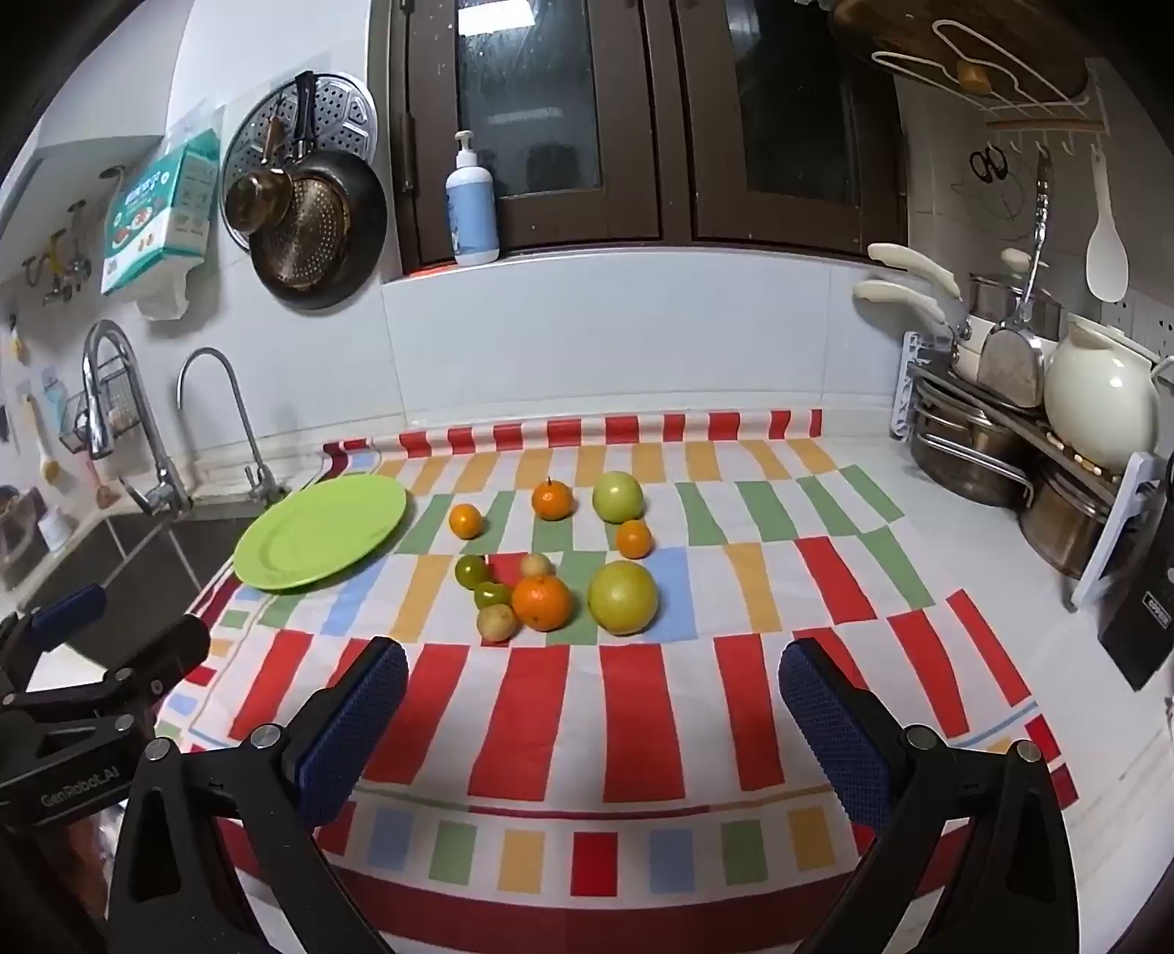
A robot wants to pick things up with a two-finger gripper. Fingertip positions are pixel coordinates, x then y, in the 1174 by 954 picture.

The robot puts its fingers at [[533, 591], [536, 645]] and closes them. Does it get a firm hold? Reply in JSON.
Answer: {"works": true}

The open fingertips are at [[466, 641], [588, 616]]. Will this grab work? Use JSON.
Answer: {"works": false, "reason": "slips"}

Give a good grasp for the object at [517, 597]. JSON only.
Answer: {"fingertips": [[467, 615], [585, 598]]}

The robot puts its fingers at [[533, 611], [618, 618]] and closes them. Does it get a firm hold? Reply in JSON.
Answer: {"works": false, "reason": "finger_hits_object"}

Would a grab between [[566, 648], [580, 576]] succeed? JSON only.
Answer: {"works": false, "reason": "slips"}

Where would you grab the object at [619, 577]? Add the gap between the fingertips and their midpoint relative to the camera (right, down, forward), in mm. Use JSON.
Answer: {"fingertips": [[578, 613], [665, 622]], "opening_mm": 61, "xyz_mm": [19, 78, 306]}

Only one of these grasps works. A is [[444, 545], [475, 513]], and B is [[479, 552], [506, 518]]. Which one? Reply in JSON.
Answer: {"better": "A", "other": "misses"}

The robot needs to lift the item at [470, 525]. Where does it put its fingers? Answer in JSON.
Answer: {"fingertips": [[446, 532], [487, 529]]}

